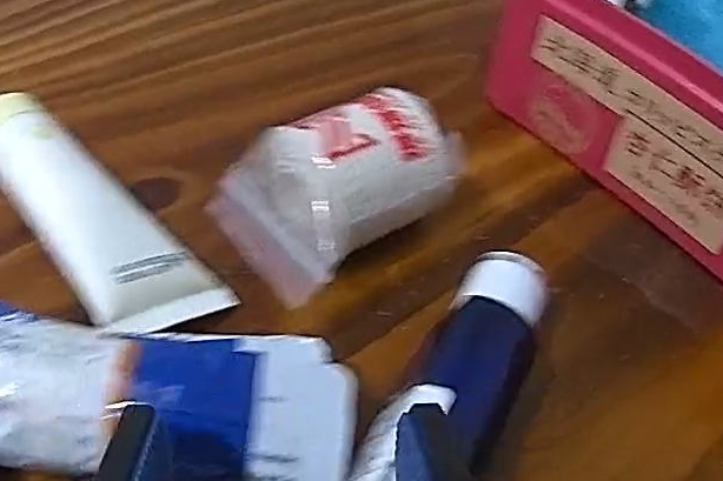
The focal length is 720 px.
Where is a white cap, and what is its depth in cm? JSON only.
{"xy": [512, 280], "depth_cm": 16.4}
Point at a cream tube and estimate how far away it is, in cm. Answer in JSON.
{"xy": [133, 275], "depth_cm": 17.5}
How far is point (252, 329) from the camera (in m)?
0.18
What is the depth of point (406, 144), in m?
0.18
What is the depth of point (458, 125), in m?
0.24
